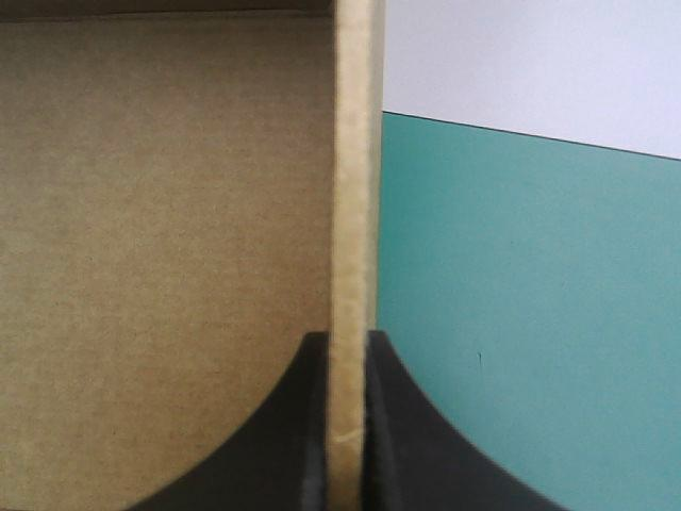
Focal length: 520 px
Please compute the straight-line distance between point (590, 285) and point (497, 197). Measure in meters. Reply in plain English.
I'd say 0.106m.
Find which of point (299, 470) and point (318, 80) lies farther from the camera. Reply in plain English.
Point (318, 80) is further away.
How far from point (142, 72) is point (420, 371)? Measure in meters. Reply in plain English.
That's roughly 0.312m.
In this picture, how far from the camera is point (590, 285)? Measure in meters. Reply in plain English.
0.417m or so.
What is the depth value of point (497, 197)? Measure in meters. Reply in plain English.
Point (497, 197) sits about 0.468m away.
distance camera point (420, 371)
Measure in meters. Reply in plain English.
Estimated at 0.412m.
